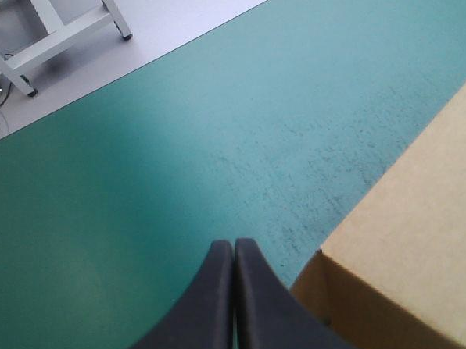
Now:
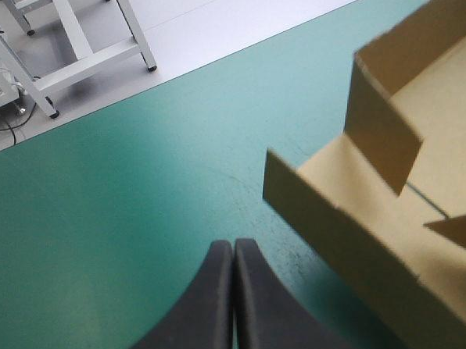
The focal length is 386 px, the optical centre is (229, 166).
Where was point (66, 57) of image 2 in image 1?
[35, 29]
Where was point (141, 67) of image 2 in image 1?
[115, 36]
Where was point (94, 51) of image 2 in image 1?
[64, 23]
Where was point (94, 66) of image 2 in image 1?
[67, 40]
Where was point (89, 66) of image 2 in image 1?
[62, 40]
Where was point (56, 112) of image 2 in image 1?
[34, 90]
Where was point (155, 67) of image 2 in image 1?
[130, 35]
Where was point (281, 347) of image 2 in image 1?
on the gripper
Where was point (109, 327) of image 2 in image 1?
[119, 310]
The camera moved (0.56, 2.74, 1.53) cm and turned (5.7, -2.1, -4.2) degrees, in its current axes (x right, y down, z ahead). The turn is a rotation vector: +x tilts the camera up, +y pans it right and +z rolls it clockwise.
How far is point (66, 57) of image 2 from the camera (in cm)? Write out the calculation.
Same point in image 1: (35, 29)
Lens distortion: small
Corrected for the turn = (35, 29) rotated by (-5.7, 2.1, 4.2) degrees = (67, 60)
Parallax in y = 60 − 57 = 3 px, too small to triangulate
Estimated depth ≈ 229.0 cm
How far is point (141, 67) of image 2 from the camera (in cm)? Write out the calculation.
Same point in image 1: (115, 36)
Lens distortion: small
Corrected for the turn = (115, 36) rotated by (-5.7, 2.1, 4.2) degrees = (141, 71)
Parallax in y = 71 − 67 = 4 px, too small to triangulate
Estimated depth ≈ 208.9 cm
